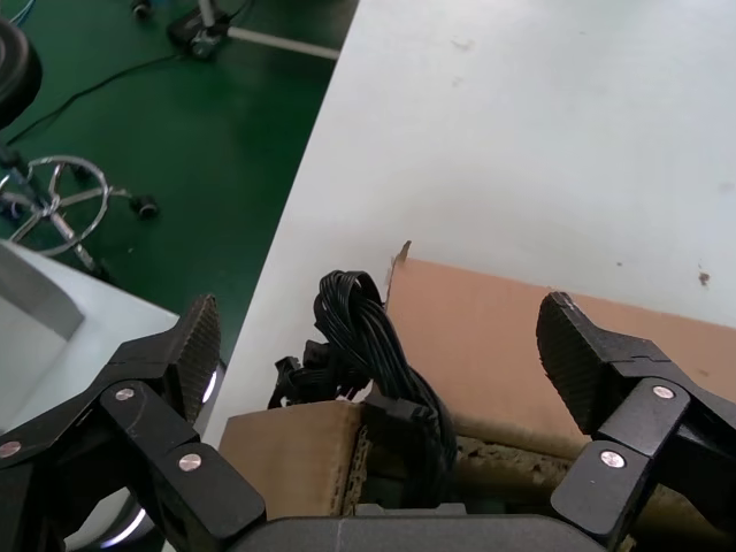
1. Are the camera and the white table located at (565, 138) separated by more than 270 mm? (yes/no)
Yes.
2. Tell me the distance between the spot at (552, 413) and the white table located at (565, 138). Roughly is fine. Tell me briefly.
Roughly 500 mm in a straight line.
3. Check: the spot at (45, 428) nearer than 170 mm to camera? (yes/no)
Yes.
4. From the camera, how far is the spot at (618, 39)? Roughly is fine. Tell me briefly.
Looks like 694 mm.
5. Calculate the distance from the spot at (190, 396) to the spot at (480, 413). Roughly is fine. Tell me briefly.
110 mm or so.
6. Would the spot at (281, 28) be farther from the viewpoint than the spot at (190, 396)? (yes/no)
Yes.
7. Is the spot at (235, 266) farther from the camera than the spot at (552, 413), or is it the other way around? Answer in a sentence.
The spot at (235, 266) is further.
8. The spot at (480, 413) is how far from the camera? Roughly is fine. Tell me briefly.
Estimated at 186 mm.
